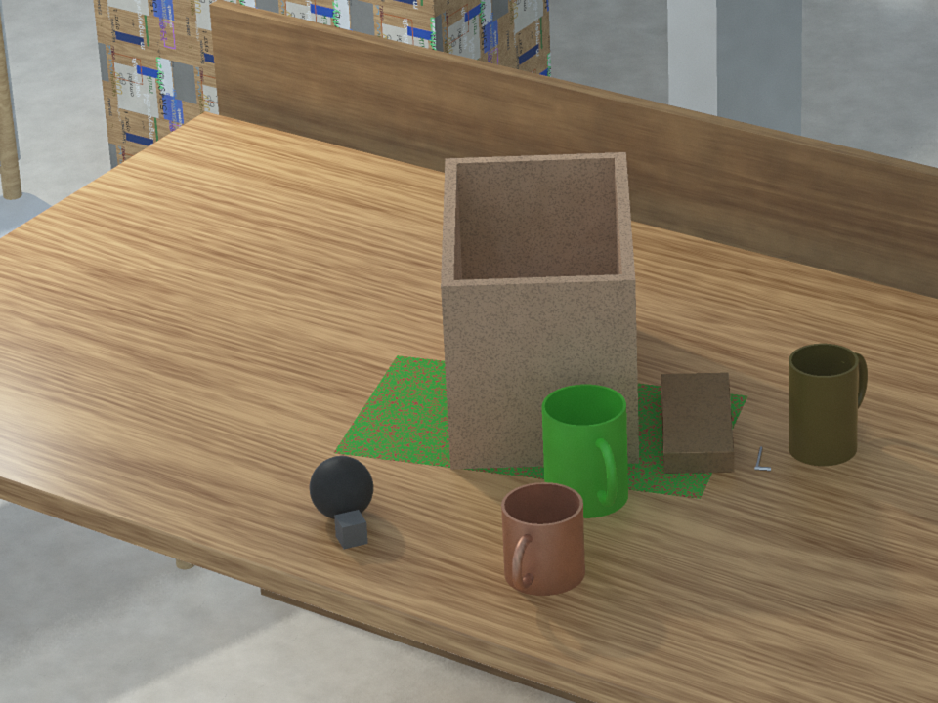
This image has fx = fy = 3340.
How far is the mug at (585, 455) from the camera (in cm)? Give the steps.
Physical size ≈ 13.9 cm
Edge pixels: (583, 384), (588, 517)
Size in the image = √((588 − 583)² + (517 − 384)²) = 133 px
Depth = focal length × physical size ÷ size in the image = 3340 × 13.9 ÷ 133 = 349.1 cm
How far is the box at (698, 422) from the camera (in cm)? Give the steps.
Physical size ≈ 7.3 cm
Edge pixels: (663, 423), (731, 422)
Size in the image = √((731 − 663)² + (423 − 422)²) = 68 px
Depth = focal length × physical size ÷ size in the image = 3340 × 7.3 ÷ 68 = 358.6 cm
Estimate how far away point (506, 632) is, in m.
3.27
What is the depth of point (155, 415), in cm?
366.7
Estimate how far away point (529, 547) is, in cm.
329.7
